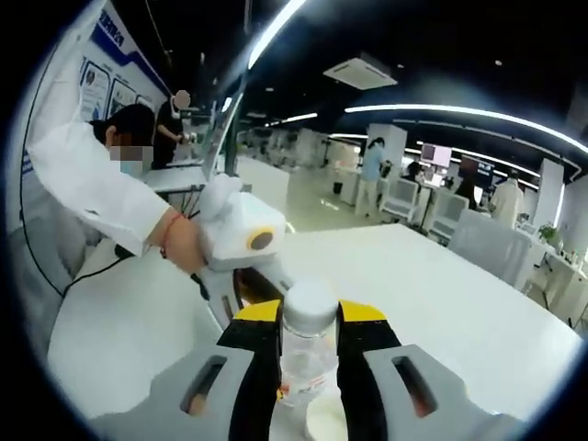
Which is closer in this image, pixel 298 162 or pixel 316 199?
pixel 316 199

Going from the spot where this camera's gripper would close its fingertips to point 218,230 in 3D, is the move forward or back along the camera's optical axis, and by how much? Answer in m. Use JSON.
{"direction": "forward", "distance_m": 0.023}

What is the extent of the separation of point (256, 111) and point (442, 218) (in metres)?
5.044

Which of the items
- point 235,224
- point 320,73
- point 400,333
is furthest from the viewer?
point 320,73

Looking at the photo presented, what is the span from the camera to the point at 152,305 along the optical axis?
0.226m

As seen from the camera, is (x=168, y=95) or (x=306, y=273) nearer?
(x=306, y=273)

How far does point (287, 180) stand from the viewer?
199.8cm

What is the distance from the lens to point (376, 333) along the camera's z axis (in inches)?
2.78

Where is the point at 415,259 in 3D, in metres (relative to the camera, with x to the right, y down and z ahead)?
(0.358, 0.145, 0.541)

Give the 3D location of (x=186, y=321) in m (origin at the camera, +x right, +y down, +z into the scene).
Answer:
(-0.184, 0.166, 0.227)

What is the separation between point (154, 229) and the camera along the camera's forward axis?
6.70 inches

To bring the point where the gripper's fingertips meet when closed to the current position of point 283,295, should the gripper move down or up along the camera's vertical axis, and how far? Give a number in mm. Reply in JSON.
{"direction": "down", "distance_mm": 29}

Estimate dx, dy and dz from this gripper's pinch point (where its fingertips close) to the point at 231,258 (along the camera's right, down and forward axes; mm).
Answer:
(-74, -18, 27)

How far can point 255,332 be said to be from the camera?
71mm

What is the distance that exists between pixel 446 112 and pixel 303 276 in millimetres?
4995

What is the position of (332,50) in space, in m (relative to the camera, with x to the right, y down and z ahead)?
(0.413, -2.452, 2.103)

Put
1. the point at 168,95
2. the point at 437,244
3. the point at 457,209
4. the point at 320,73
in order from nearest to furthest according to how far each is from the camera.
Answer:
the point at 437,244 → the point at 457,209 → the point at 320,73 → the point at 168,95

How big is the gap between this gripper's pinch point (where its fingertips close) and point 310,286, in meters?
0.018

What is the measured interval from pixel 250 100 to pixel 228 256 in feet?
18.466

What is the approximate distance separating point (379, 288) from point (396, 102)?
456.8cm

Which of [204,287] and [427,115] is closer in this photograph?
[204,287]

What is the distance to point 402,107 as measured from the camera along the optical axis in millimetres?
3570

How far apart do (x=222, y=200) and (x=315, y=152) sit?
18.538 feet

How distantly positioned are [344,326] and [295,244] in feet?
1.529

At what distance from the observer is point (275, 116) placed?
503.2 cm

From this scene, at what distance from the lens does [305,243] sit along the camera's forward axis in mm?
558

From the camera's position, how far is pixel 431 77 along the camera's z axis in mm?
1967
